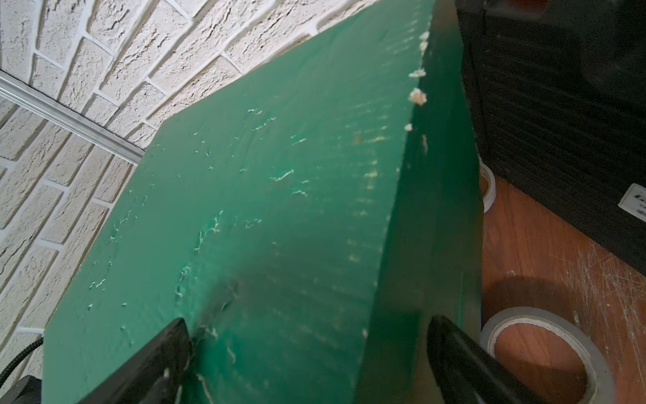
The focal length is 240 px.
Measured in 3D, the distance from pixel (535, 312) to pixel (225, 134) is 0.347 m.
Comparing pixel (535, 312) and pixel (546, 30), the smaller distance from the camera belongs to pixel (546, 30).
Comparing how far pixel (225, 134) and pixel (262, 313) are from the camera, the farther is pixel (225, 134).
